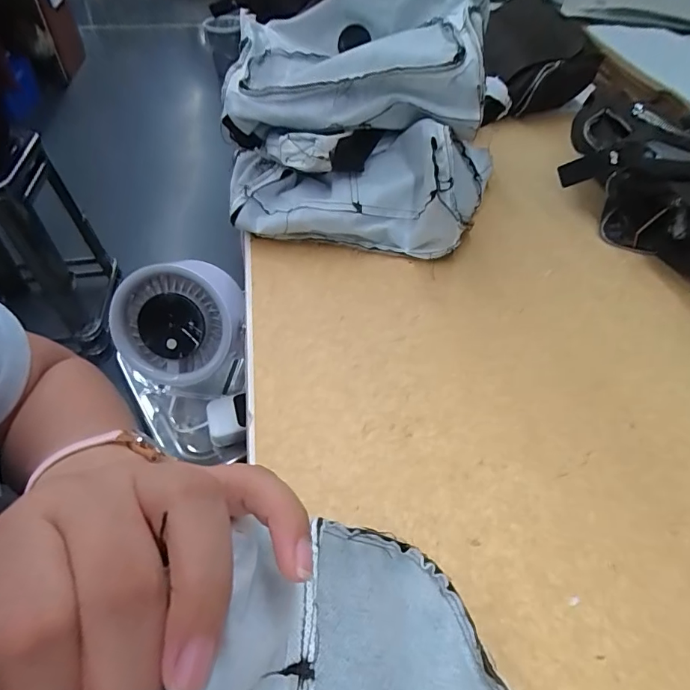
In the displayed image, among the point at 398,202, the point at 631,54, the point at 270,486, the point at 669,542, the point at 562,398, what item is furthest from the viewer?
the point at 631,54

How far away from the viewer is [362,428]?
33.9cm

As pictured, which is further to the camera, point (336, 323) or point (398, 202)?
point (398, 202)

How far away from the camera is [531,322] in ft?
1.45

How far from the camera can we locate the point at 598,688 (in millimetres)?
239

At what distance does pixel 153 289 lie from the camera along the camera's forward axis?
1.919 feet

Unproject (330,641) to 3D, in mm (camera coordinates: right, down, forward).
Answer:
(-5, 113, 176)

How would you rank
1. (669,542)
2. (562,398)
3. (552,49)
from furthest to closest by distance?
(552,49) → (562,398) → (669,542)

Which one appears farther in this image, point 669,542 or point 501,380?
point 501,380

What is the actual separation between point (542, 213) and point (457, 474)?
40.2 cm

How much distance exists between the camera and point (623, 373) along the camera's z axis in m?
0.39

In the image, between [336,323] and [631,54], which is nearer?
[336,323]

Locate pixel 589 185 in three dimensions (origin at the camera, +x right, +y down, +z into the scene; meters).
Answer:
(0.298, -0.194, 0.552)

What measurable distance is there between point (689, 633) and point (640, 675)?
43 millimetres

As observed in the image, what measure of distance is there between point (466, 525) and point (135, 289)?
483mm

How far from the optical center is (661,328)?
419 millimetres

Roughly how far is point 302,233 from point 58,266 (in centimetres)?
101.0

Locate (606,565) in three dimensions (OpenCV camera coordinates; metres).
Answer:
(0.163, 0.137, 0.282)

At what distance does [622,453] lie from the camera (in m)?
0.33

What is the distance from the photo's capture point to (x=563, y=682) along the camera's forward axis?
0.788 feet

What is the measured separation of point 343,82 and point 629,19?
93.3cm

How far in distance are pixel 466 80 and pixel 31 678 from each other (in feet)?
1.62

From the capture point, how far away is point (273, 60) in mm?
523
